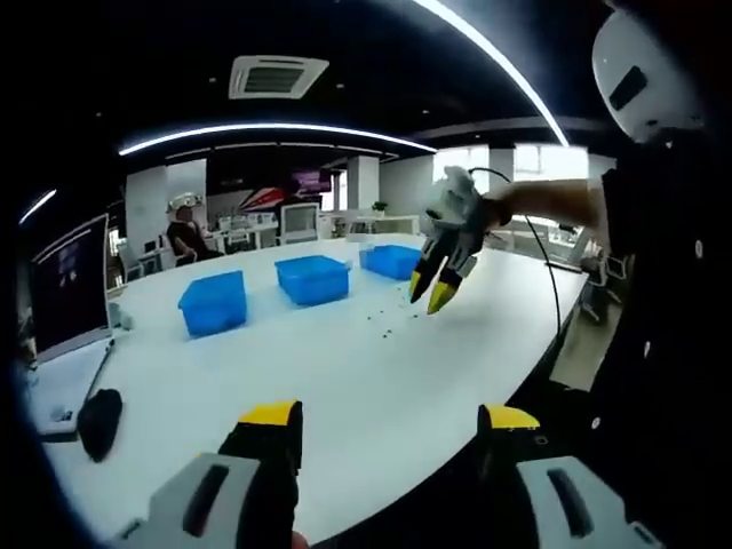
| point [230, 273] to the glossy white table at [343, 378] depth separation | 19.2 cm |
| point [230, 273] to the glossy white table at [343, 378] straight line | 36.0 cm |
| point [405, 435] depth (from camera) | 16.8 cm |
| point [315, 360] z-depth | 26.1 cm |
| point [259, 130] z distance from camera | 288.6 cm |
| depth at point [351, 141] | 403.8 cm |
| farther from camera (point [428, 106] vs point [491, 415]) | point [428, 106] |
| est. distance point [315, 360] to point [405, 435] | 13.8 cm |
